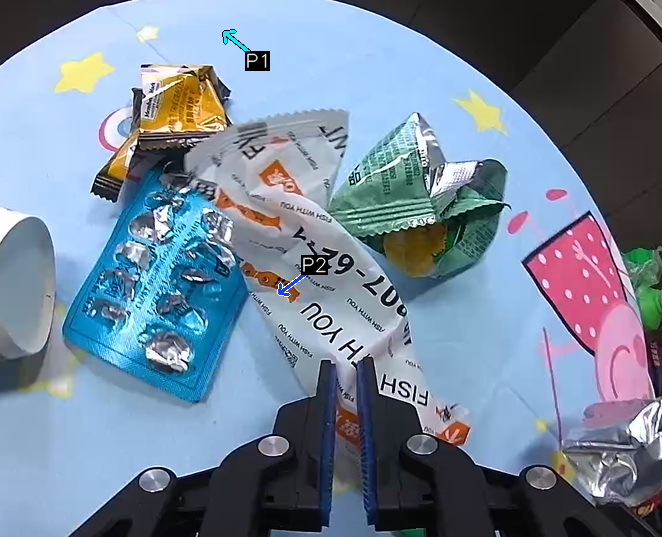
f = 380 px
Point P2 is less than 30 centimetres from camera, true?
Yes.
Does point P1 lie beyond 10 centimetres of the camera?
Yes.
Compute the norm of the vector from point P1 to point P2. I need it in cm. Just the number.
20.5
